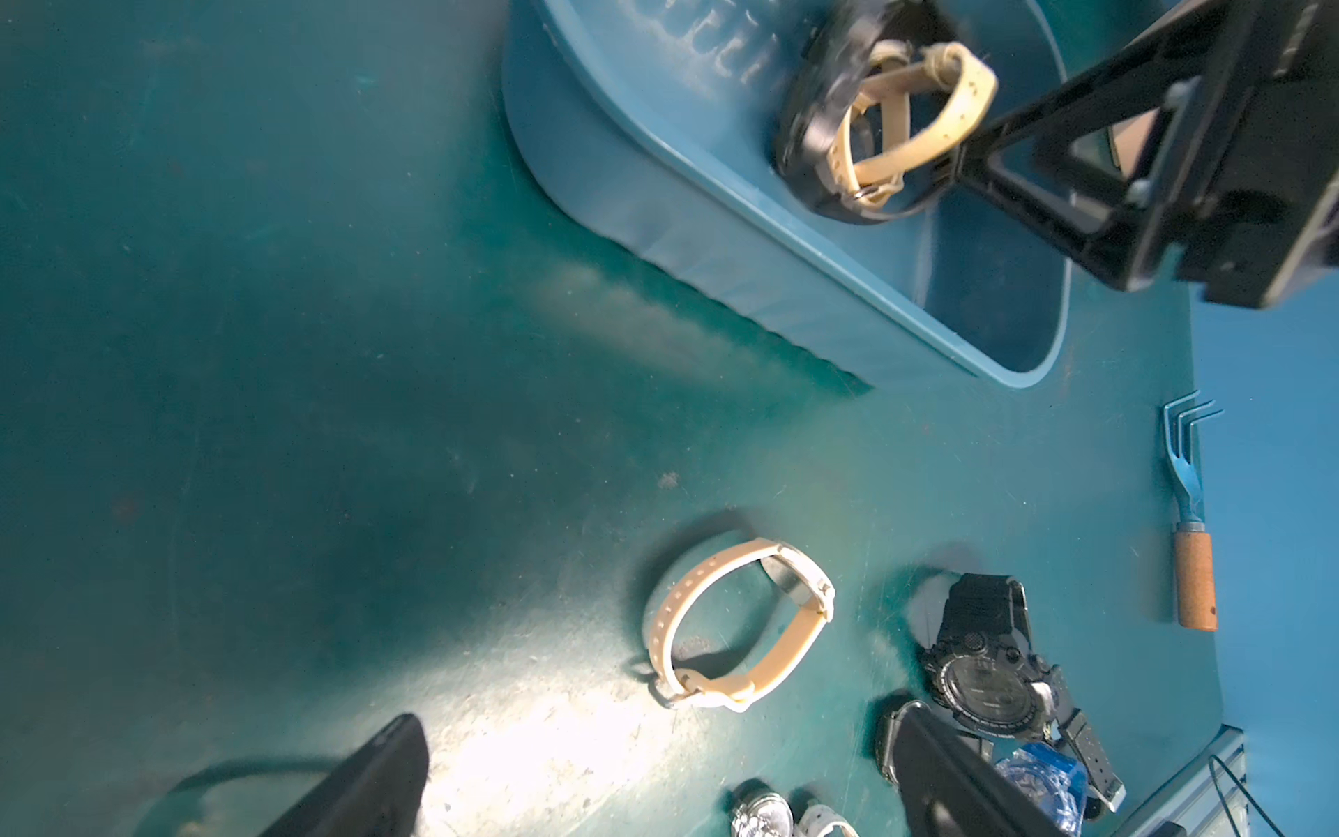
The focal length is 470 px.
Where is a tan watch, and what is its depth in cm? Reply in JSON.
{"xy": [685, 687], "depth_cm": 16.5}
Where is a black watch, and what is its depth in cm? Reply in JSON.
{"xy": [1001, 692], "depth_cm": 22.0}
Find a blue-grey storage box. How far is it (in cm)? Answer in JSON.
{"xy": [872, 289], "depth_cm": 14.0}
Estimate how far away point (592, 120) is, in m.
0.110
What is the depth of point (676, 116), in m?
0.183
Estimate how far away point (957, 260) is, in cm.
23.9
